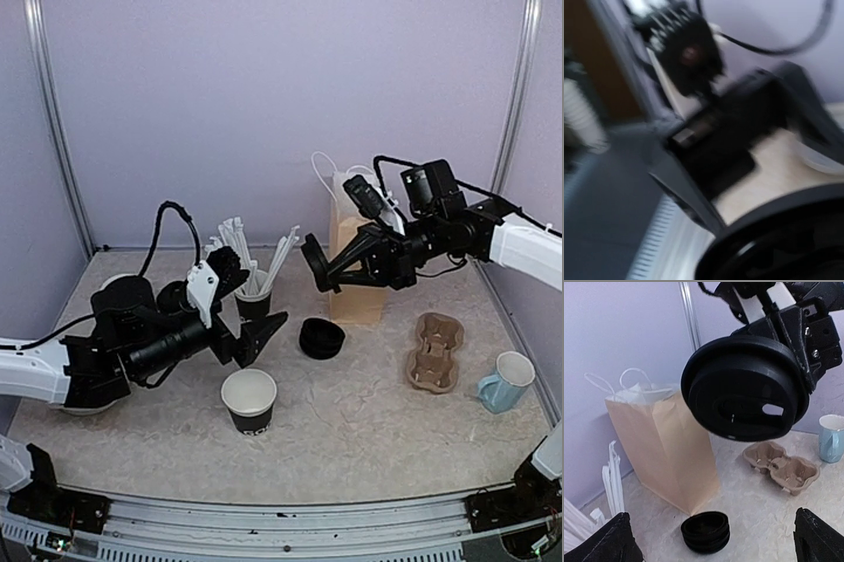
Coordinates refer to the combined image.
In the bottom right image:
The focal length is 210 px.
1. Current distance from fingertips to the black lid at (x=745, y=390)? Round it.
7 cm, roughly.
